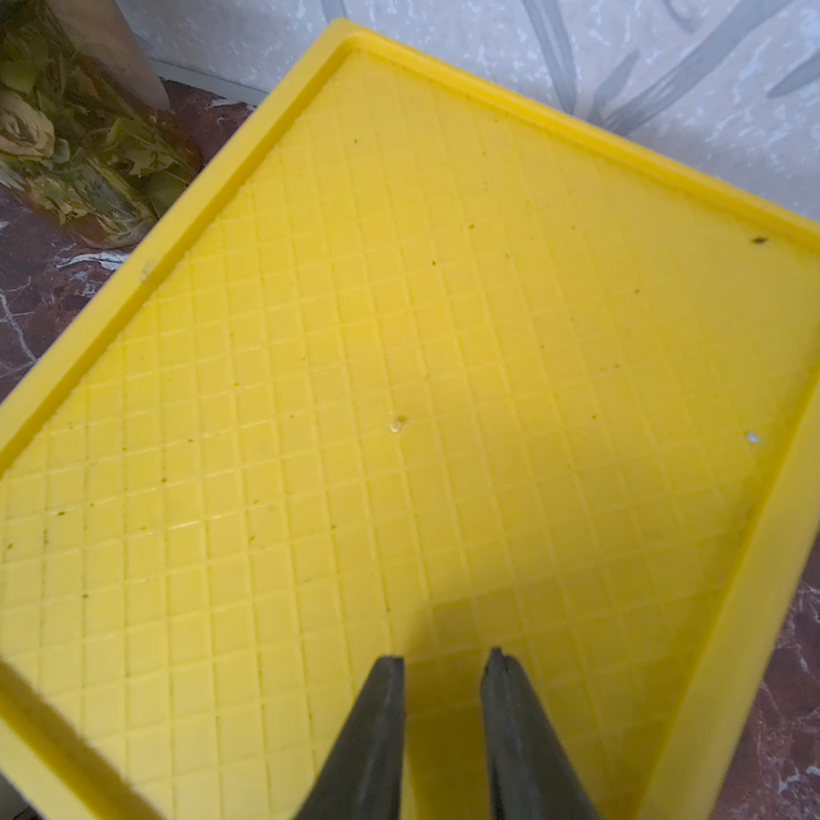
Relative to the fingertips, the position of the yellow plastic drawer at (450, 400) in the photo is higher.
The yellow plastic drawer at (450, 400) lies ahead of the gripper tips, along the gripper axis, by 2 inches.
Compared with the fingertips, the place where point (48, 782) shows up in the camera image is lower.
